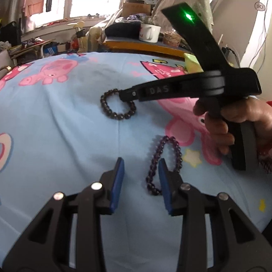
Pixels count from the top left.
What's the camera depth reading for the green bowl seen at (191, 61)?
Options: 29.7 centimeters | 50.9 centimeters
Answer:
29.7 centimeters
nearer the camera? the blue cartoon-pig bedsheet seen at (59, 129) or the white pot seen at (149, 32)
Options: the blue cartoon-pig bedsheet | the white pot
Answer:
the blue cartoon-pig bedsheet
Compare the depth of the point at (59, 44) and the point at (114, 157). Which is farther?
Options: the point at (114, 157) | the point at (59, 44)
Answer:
the point at (59, 44)
